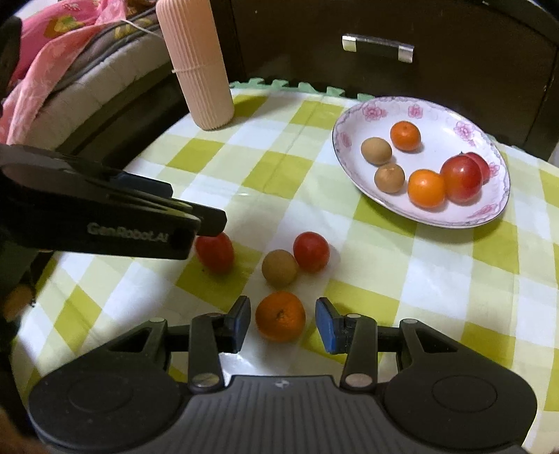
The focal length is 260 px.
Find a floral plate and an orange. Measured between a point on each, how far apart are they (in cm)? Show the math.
Floral plate: at (447, 134), depth ≈ 23.4 cm
Orange: at (280, 317), depth ≈ 15.2 cm
Offset in the image plane ≈ 25.4 cm
Depth offset = 23.4 - 15.2 = 8.2 cm
Distance = sqrt(offset in the image plane^2 + depth offset^2) = sqrt(25.4^2 + 8.2^2) = 26.7 cm
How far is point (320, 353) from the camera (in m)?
0.163
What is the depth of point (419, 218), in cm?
16.8
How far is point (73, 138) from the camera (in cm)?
23.2
